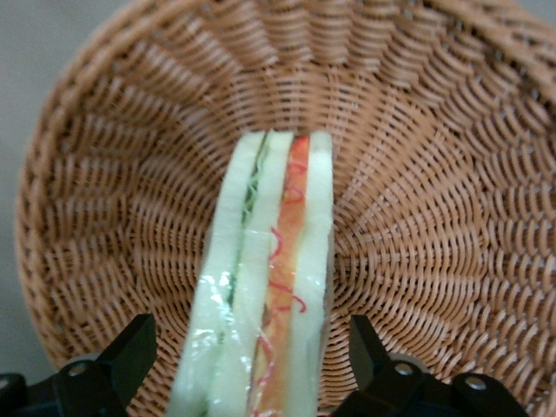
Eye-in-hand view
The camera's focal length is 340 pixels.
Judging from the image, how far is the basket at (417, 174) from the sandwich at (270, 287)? 108 millimeters
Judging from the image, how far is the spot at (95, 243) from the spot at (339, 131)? 154 millimeters
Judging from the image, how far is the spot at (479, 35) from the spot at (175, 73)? 136 millimeters
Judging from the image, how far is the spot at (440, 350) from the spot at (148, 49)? 236 millimeters
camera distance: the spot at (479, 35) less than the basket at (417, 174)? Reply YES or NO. YES
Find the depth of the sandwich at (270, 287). Looks like 129 millimeters.
